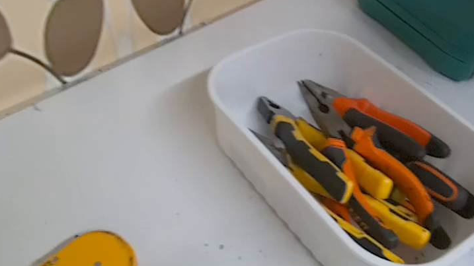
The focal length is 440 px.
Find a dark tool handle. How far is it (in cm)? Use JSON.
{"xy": [398, 144], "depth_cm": 36.2}
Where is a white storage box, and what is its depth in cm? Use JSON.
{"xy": [324, 56], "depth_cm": 44.8}
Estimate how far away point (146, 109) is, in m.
0.454
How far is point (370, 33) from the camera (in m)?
0.553
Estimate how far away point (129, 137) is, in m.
0.429
